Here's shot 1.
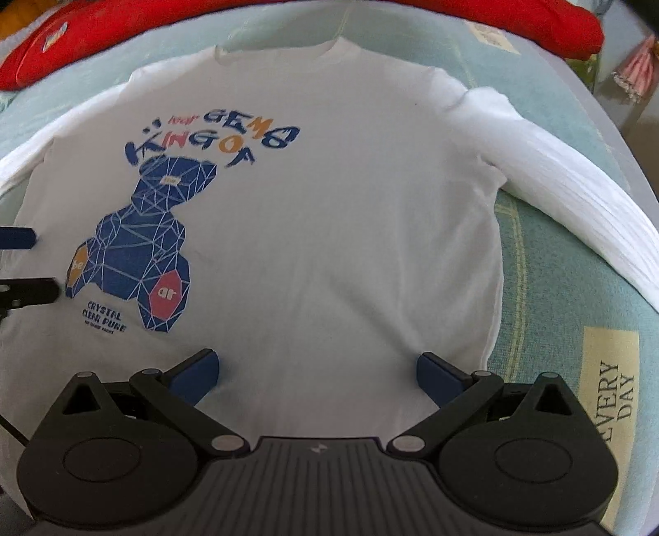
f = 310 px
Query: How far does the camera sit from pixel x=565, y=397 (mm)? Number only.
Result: 63
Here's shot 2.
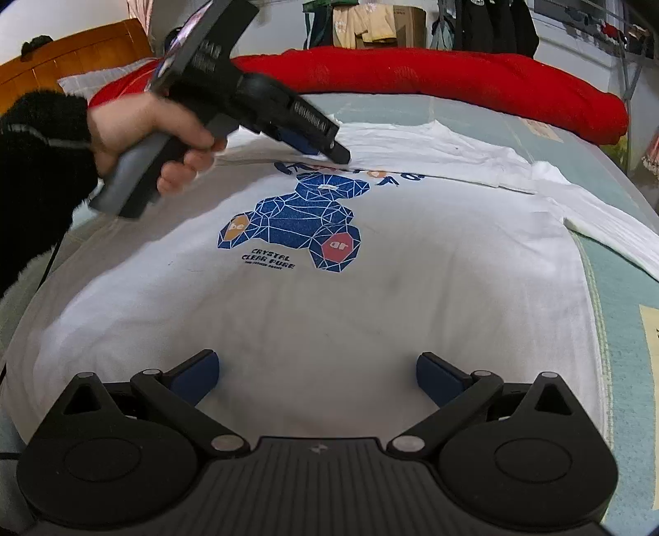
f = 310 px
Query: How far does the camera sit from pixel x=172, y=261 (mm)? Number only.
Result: 198
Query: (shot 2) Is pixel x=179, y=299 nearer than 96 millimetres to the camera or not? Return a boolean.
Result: False
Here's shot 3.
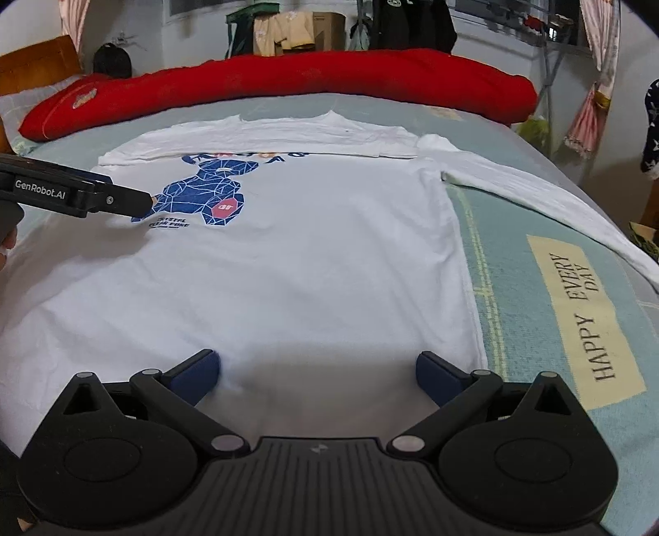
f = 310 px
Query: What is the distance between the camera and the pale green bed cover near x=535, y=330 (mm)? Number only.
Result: 149
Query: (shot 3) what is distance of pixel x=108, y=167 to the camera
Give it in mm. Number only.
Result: 304
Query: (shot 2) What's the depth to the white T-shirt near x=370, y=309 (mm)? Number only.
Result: 159
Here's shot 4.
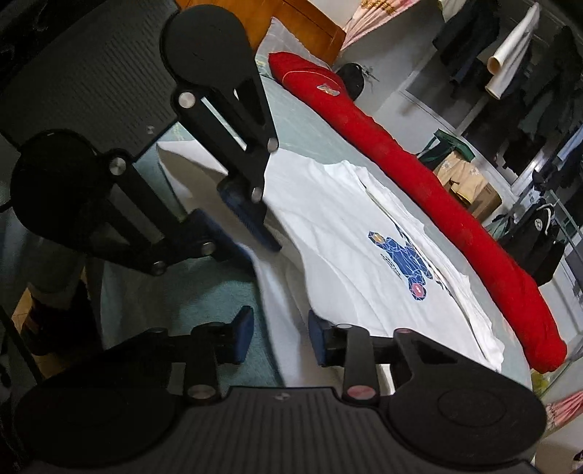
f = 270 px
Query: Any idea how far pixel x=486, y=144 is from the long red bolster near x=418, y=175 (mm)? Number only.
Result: 1929
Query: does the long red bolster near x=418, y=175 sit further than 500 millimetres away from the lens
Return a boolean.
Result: True
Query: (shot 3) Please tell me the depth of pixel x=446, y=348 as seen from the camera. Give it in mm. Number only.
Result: 140
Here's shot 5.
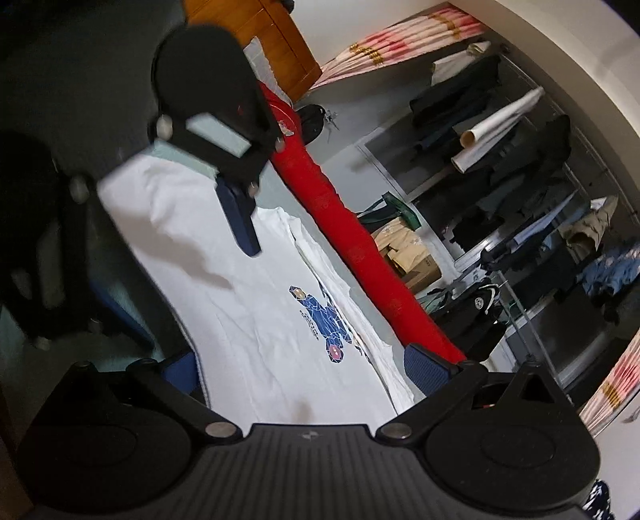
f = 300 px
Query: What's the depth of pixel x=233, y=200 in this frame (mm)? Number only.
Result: 138
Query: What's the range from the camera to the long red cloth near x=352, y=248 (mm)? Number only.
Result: 873
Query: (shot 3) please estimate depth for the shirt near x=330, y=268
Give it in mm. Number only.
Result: 178
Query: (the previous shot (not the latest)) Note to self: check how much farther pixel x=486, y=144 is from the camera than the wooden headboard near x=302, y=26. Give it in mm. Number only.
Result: 627
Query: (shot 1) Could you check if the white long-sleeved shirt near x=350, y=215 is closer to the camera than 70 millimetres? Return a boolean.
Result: False
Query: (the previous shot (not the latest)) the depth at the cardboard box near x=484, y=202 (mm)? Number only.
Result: 1484
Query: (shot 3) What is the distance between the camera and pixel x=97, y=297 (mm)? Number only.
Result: 154
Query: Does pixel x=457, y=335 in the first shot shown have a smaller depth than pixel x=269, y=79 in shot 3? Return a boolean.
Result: True
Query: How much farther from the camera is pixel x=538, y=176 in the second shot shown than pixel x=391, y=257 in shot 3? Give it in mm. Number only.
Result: 79
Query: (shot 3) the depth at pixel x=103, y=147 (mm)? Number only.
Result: 443
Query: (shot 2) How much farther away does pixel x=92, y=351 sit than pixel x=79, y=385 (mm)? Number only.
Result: 79
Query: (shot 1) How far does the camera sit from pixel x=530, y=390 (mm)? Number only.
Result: 70
